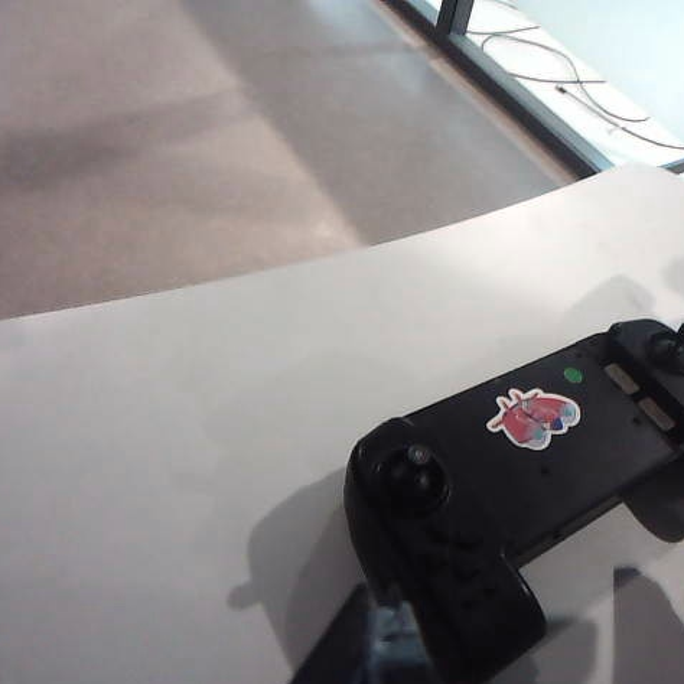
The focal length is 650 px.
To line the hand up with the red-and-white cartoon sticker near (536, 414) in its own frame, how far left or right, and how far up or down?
Go 5.5 centimetres to the right and 10.3 centimetres down.
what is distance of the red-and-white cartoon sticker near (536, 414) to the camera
Close to 31.7 centimetres.
